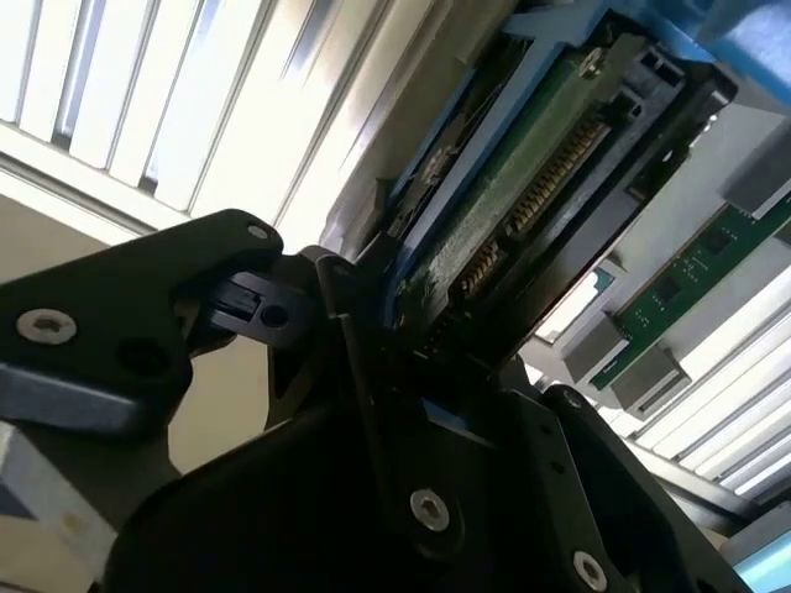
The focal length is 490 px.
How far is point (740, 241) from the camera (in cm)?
21.4
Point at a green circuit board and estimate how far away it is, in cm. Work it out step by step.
Location: (732, 235)
Edges: (669, 264), (700, 298)
Apparent size = sqrt((700 - 669)^2 + (298 - 264)^2) = 46 px
Real size: about 2.2 cm
Distance = focal length * real size / apparent size = 490 * 2.2 / 46 = 23.4 cm
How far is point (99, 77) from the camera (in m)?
0.215
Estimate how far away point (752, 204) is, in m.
0.208
